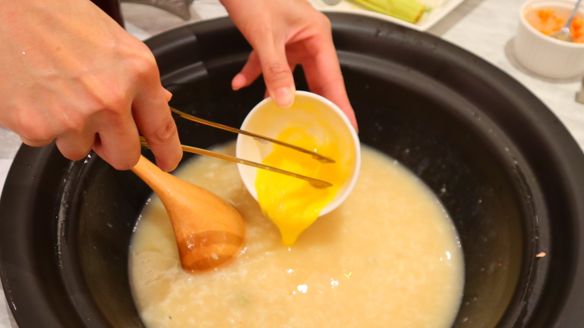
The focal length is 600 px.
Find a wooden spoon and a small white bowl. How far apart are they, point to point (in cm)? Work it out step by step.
Wooden spoon: at (196, 219), depth ≈ 38.3 cm
Small white bowl: at (306, 118), depth ≈ 40.0 cm
Difference across the image ≈ 9.8 cm
Depth difference = 40.0 − 38.3 = 1.7 cm
Distance = √(difference across the image² + depth difference²) = √(9.8² + 1.7²) = 9.9 cm
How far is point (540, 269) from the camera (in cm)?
32.1
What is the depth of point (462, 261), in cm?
40.5
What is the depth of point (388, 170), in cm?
44.9
